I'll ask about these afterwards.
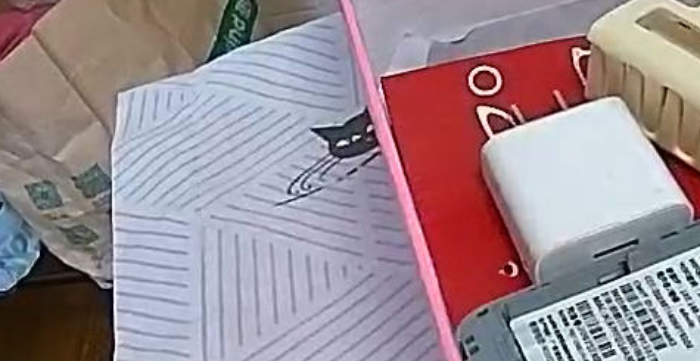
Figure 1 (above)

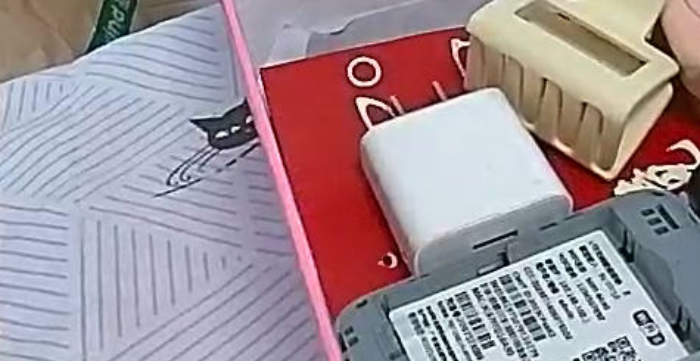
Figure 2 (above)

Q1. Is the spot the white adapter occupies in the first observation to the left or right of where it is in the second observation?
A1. right

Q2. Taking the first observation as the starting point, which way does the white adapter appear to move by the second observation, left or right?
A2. left

